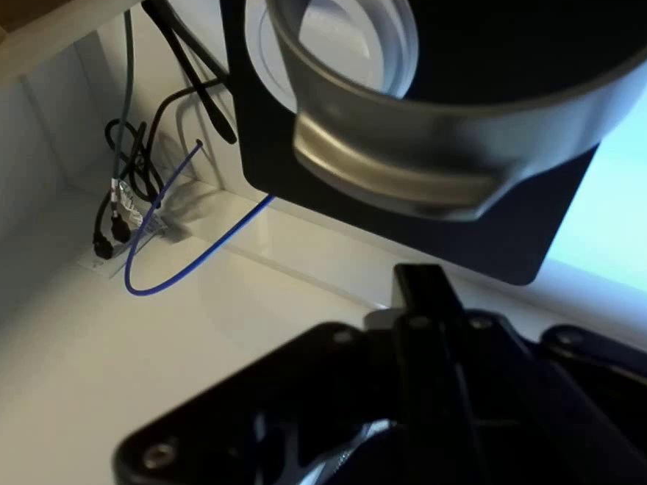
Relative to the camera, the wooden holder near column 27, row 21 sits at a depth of 27 cm.
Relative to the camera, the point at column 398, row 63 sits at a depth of 25 cm.
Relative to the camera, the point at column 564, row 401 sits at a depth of 9 cm.
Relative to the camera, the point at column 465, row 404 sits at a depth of 9 cm.
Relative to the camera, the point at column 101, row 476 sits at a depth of 8 cm.
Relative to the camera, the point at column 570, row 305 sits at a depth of 81 cm.
